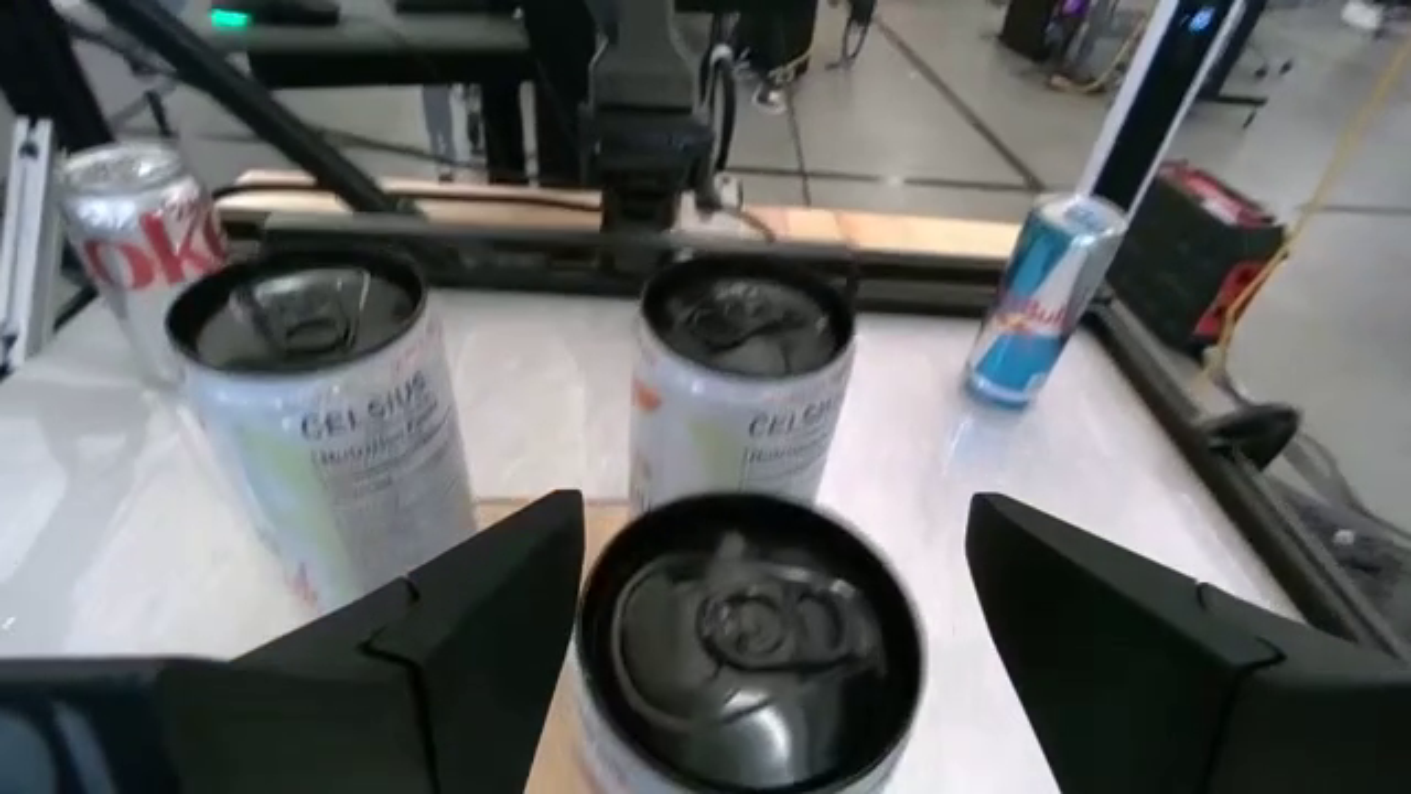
The width across the blue-tabbed can at pixel (1074, 223) works out to 0.05m.
The longest measurement of the blue-tabbed can at pixel (1074, 223) is around 0.14m.
